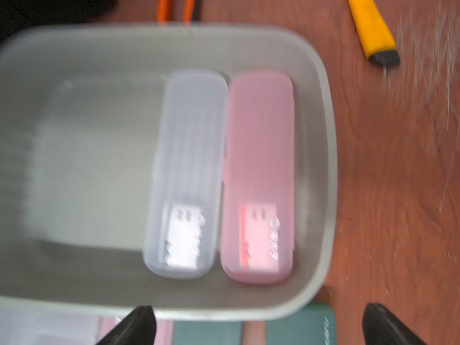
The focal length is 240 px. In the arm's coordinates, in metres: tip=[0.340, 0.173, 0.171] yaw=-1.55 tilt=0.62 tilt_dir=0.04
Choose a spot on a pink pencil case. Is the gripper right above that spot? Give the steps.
Pink pencil case: at (256, 249)
Where the gripper would land: (265, 266)
Offset right in the picture ≈ -0.009 m
Offset up in the picture ≈ 0.015 m
Picture right, in the arm's axes = (cos(yaw), sin(yaw)) = (cos(-1.55), sin(-1.55)) = (0.021, -1.000)
Picture up, in the arm's axes = (-sin(yaw), cos(yaw)) = (1.000, 0.021)
Move = offset right × picture right + offset up × picture up = -0.009 × (0.021, -1.000) + 0.015 × (1.000, 0.021) = (0.015, 0.009) m
Target = tip + move = (0.340, 0.173) + (0.015, 0.009) = (0.355, 0.182) m
Distance to move = √(0.015² + 0.009²) = 0.017 m
Lined up (within 0.02 m)? 0.017 < 0.02, so yes
